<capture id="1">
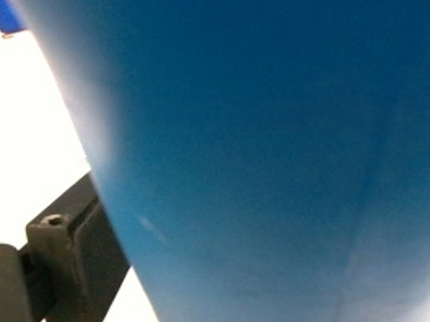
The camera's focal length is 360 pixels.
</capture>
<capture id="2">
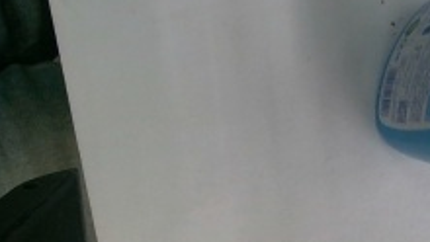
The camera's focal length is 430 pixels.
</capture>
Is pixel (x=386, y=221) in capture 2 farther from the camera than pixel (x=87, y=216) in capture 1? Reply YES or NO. YES
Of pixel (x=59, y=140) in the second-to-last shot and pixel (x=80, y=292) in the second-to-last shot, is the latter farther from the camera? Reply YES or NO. NO
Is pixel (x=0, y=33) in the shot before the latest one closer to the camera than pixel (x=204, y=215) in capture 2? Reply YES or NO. NO
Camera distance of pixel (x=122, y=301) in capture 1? Approximately 14.8 centimeters
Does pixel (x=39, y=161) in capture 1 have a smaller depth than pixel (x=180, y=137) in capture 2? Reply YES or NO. YES
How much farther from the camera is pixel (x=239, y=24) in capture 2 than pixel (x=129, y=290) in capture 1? 9.5 centimeters
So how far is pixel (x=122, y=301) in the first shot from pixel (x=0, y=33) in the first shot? Approximately 28.8 centimeters
